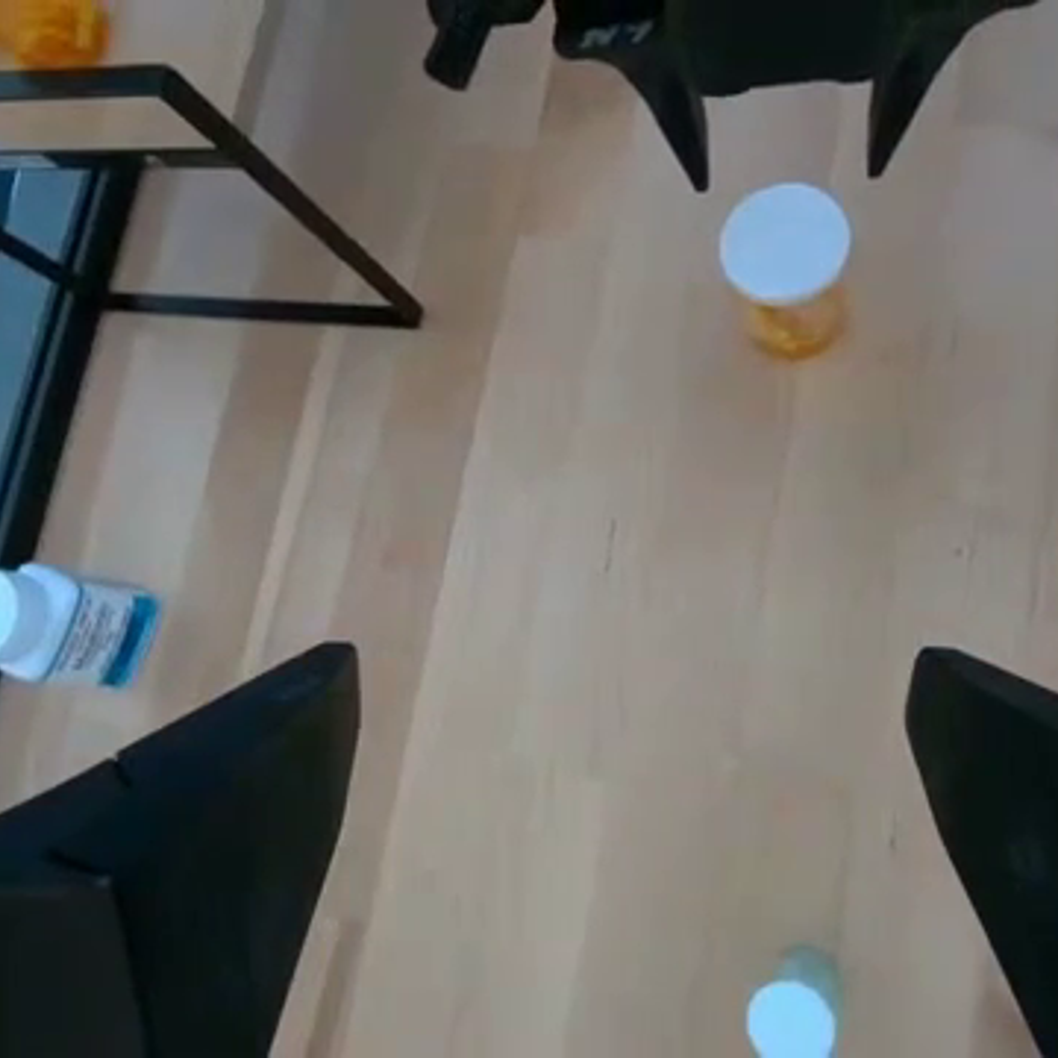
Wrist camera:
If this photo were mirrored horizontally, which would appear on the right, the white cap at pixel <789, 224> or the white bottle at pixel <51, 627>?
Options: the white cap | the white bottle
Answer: the white bottle
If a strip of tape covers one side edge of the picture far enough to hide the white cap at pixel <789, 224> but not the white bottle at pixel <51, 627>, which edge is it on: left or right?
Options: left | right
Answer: right
